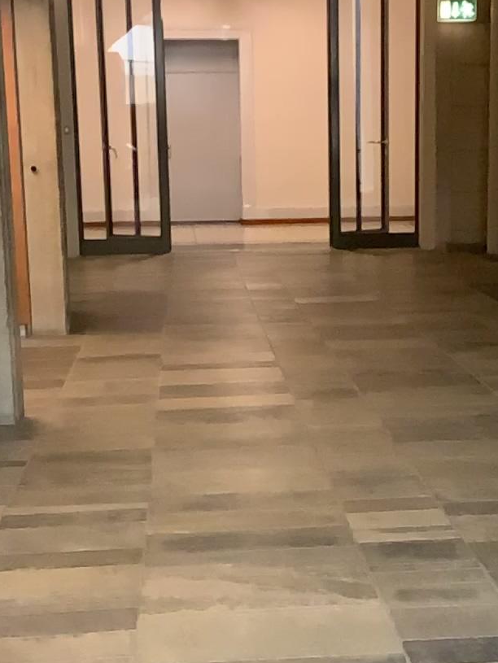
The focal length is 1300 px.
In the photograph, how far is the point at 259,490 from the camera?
418 cm

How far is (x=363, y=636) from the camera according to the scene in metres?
2.97

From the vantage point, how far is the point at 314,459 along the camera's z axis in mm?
4508

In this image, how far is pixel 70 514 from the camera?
3.99m
